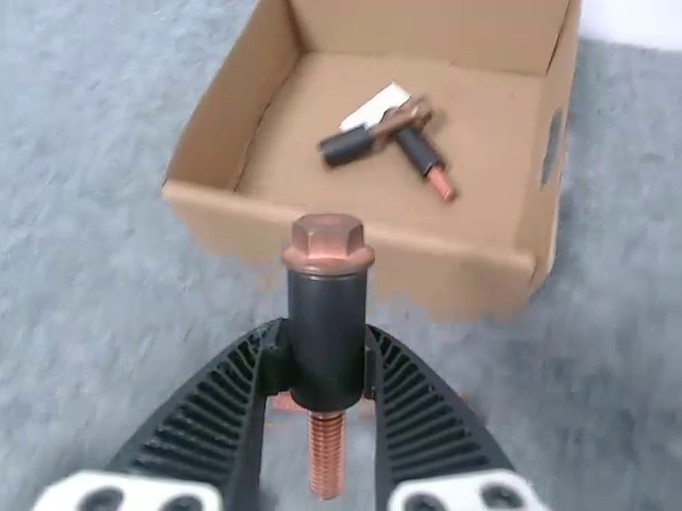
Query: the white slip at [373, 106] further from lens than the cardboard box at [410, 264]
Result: yes
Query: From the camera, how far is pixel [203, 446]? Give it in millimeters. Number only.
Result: 84
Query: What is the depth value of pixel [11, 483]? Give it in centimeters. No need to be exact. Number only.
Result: 25
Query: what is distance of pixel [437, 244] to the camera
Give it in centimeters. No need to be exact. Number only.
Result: 21
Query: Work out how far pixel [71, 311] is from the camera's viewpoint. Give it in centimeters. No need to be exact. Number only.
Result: 29
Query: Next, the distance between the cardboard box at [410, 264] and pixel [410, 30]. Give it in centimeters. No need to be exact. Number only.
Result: 19
